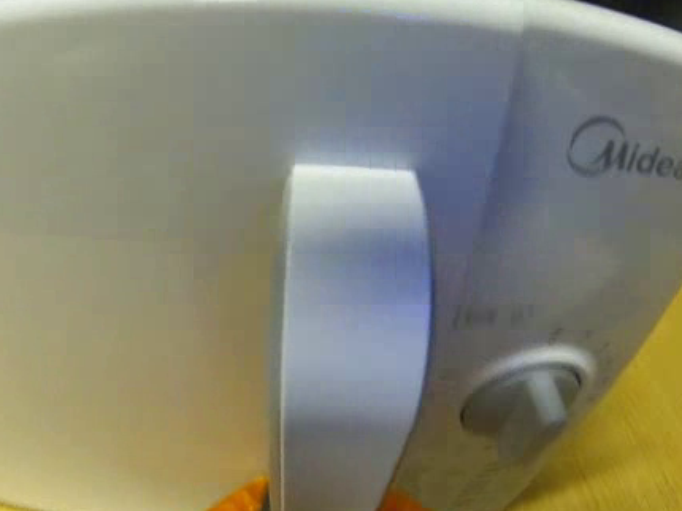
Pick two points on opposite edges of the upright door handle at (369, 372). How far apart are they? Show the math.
Real span ≈ 2.0 cm
Edges: (278, 368), (425, 375)
Span in the image = sqrt((425 - 278)^2 + (375 - 368)^2) = 147 px
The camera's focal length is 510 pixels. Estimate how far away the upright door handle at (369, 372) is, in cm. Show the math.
Distance from the camera = focal length * real span / span in the image = 510 * 2.0 / 147 = 6.9 cm
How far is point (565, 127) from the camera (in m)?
0.076
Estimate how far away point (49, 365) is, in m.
0.110
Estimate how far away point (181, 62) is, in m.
0.066
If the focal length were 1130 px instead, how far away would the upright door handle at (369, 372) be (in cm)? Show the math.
Distance from the camera = focal length * real span / span in the image = 1130 * 2.0 / 147 = 15.4 cm
